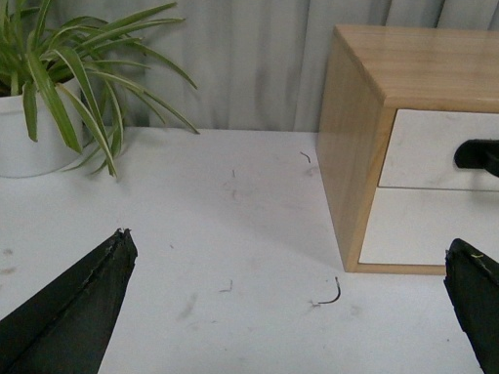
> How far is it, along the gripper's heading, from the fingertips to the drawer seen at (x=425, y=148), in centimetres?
around 22.2 cm
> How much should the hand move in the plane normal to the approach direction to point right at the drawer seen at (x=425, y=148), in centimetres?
14.7 cm right and 9.9 cm down
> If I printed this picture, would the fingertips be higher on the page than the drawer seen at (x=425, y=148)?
no
